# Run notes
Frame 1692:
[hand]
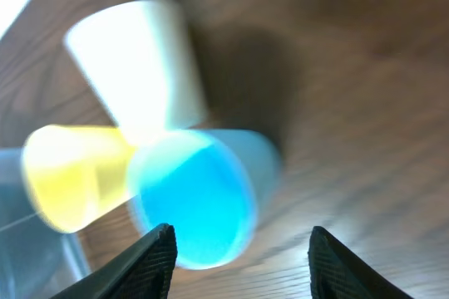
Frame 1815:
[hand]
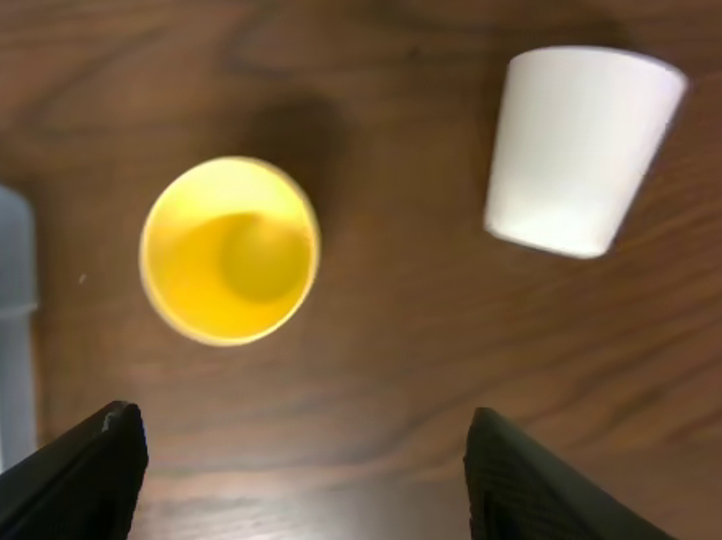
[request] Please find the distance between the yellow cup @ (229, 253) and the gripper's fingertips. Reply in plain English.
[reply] The gap between the jaw tips and the yellow cup @ (229, 253) is about 8.5 inches.
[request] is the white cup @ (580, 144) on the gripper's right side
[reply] Yep.
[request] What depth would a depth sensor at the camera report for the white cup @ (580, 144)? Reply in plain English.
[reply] The camera is separated from the white cup @ (580, 144) by 9.1 inches.
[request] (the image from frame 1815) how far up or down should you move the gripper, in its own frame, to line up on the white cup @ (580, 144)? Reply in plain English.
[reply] In the wrist camera image, the vertical offset of the white cup @ (580, 144) from the gripper's pointing line is 0.8 inches up.
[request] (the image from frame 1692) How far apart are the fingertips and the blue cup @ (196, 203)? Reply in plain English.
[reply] The gap from the gripper tips to the blue cup @ (196, 203) is around 3.8 inches.
